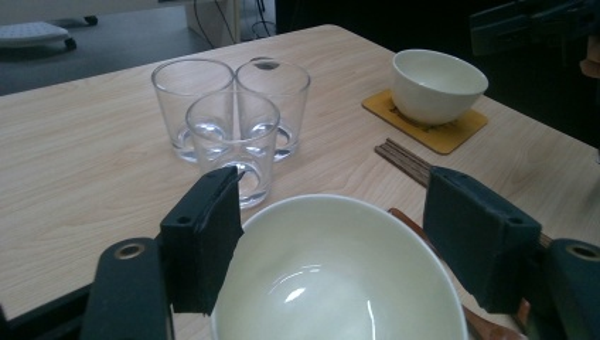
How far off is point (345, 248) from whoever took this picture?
Looks like 204 mm.

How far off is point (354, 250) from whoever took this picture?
Looks like 203 mm.

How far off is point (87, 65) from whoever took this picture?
Looks like 1497 mm.

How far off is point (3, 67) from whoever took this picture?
Looks like 1409 mm.

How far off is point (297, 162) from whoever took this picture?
Looks like 338 mm.

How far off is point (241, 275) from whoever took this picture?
Looks like 168 mm.

